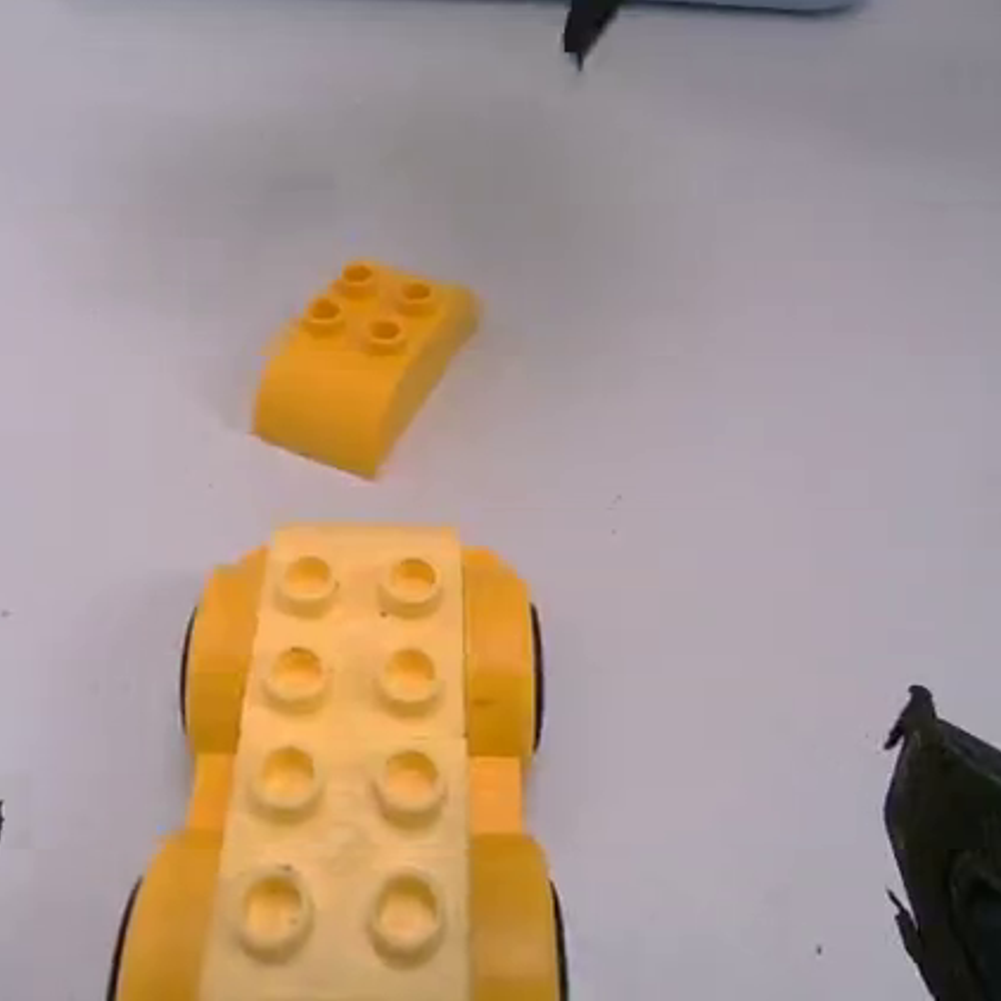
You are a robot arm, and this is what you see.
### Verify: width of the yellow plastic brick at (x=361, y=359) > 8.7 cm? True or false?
False

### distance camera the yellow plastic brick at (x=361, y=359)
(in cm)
21.3 cm

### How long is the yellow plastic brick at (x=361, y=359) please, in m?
0.052 m

